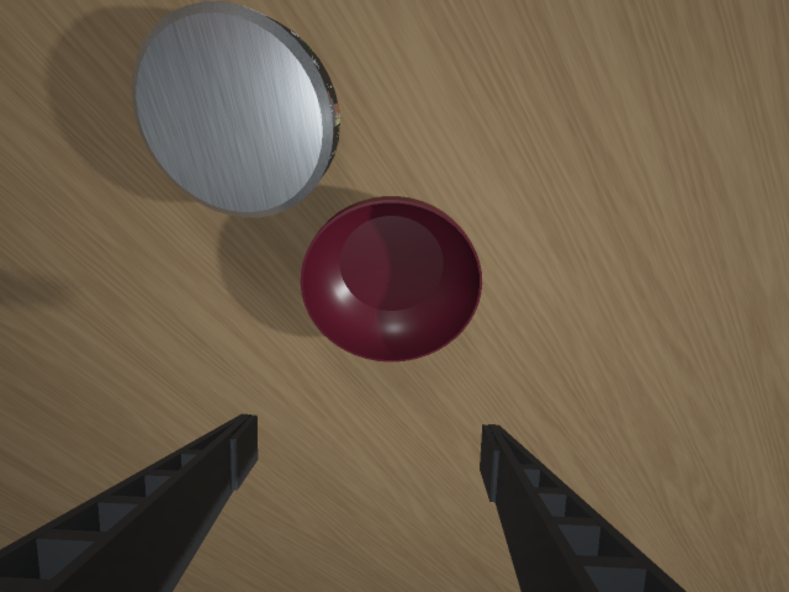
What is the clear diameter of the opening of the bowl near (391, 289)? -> approximately 9.3 cm
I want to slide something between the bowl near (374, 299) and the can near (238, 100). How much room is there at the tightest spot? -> approximately 1.5 cm
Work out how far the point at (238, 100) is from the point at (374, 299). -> approximately 12.7 cm
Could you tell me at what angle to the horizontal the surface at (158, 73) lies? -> approximately 0°
